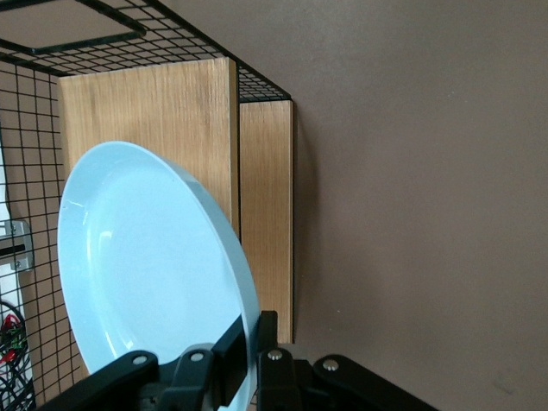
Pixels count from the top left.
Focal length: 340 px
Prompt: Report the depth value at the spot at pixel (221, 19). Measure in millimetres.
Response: 383

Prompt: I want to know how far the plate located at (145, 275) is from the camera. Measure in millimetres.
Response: 203

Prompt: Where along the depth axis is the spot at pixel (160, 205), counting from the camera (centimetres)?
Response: 18.2

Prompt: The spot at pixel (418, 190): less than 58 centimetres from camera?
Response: yes

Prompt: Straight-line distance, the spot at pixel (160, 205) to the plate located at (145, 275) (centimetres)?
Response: 5.0

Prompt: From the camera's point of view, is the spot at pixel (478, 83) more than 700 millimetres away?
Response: no

